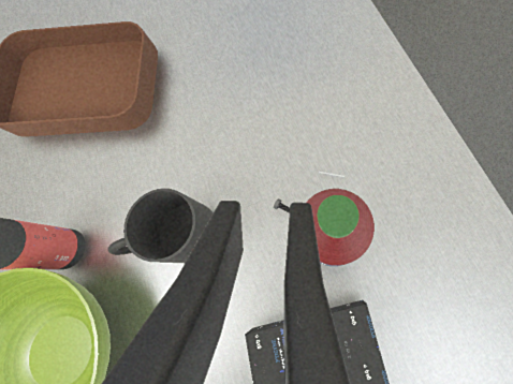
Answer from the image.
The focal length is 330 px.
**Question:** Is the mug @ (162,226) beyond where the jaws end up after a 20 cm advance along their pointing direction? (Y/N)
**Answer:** Y

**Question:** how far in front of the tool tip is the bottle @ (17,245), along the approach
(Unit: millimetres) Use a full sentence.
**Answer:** The forward distance from the fingertips along the tool axis to the bottle @ (17,245) is 192 mm.

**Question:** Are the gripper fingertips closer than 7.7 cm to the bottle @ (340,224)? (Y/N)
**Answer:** N

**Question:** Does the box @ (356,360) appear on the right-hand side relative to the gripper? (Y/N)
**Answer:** Y

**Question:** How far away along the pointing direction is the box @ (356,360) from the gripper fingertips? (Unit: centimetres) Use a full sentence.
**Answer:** The approach-axis offset between the TCP and the box @ (356,360) is 14.2 cm.

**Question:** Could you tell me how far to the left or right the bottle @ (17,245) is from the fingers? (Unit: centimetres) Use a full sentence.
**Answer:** With respect to the gripper tips, the lateral displacement of the bottle @ (17,245) is 28.9 cm left.

